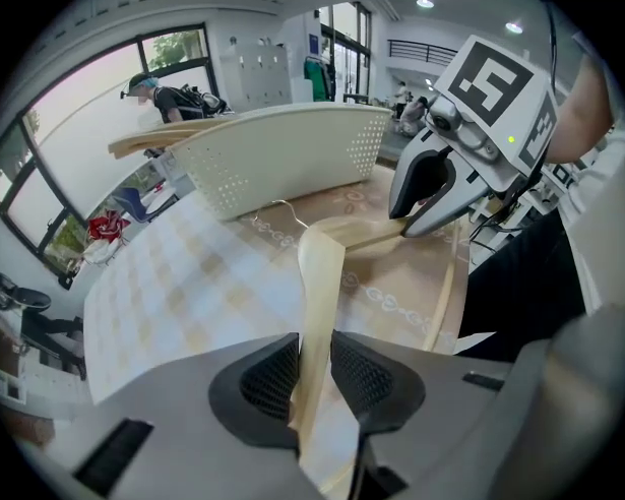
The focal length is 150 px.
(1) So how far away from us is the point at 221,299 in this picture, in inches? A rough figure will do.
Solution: Roughly 7 inches.
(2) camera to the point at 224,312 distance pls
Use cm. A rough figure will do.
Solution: Roughly 16 centimeters.
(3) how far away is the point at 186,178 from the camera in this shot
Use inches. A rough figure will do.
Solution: I'd say 60 inches.
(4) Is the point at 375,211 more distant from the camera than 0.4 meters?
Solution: Nope
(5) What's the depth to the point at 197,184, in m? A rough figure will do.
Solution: The depth is 0.18 meters.
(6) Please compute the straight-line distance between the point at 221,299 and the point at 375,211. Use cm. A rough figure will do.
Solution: Roughly 26 centimeters.
